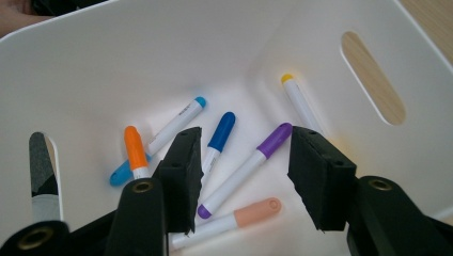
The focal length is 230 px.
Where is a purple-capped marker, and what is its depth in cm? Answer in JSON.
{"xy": [246, 169], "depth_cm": 24.8}
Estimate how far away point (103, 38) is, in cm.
17.4
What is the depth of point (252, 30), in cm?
22.1
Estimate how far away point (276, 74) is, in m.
0.278
